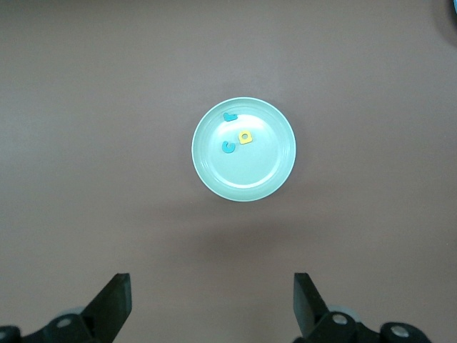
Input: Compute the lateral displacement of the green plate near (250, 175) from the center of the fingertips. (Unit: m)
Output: Estimate: 0.048 m right.
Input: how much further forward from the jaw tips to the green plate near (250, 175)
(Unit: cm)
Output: About 39.1 cm along the axis.
